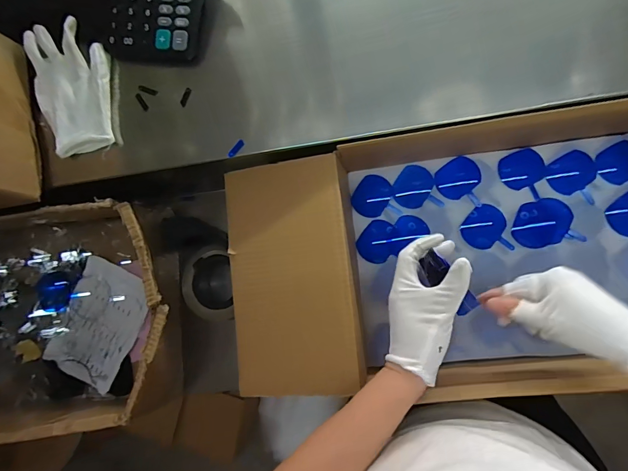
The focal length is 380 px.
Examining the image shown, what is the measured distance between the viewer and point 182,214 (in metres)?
0.620

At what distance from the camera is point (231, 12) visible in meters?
0.507

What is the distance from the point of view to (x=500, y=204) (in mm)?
490

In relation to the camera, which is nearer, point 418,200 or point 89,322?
point 418,200

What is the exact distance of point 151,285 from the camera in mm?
465

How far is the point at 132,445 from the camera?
120.6 cm

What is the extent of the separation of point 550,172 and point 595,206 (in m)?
0.069

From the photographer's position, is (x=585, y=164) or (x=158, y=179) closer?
(x=585, y=164)

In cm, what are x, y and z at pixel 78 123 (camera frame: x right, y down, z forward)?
(-28.6, -13.7, 47.4)

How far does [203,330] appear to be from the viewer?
23.81 inches

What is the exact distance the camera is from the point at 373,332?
51.6 cm

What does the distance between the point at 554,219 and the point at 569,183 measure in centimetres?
5.3

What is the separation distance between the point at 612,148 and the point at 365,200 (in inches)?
12.92

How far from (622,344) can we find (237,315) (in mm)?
378

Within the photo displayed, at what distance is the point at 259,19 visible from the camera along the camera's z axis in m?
0.844

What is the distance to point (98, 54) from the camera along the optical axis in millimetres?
470

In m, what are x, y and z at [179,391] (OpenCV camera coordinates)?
(-0.192, 0.223, 0.566)

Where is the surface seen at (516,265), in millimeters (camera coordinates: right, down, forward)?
(263, 38, 477)

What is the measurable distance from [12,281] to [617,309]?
2.793 ft

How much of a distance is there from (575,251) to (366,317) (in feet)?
0.921

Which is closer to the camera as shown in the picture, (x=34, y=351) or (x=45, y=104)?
(x=45, y=104)
